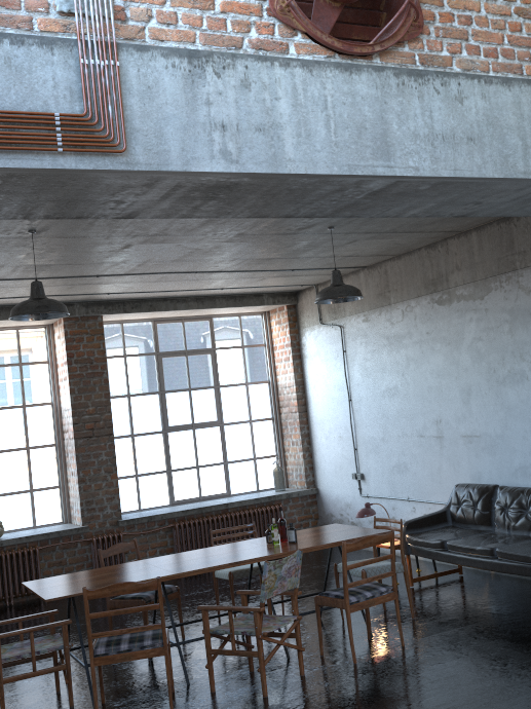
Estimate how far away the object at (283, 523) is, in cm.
849.4
